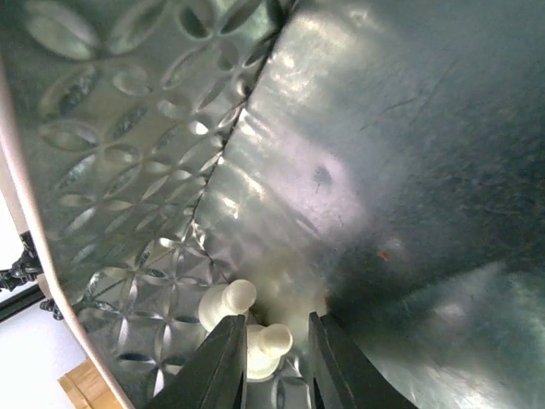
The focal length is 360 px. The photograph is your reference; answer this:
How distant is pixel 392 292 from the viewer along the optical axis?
0.247ft

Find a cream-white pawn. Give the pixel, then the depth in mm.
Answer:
(274, 340), 98 mm

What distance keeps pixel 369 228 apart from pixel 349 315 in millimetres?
28

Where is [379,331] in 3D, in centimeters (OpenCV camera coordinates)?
(2.5, 3.0, 8.3)

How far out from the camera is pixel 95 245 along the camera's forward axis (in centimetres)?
8.5

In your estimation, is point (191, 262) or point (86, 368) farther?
point (86, 368)

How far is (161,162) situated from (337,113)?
38mm

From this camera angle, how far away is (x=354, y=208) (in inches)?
2.86

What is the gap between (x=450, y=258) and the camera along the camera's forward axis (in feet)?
0.205

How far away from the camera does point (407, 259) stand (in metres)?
0.069

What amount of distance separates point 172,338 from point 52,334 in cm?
81.6

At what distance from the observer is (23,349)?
0.721 metres

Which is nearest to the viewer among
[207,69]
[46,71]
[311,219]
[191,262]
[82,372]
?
[46,71]

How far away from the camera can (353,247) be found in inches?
3.05

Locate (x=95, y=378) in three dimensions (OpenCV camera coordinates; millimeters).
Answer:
(-226, 221, 452)

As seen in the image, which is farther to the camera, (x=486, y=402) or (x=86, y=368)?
(x=86, y=368)

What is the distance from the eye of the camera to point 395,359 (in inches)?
3.30

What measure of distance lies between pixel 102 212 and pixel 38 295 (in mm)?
862
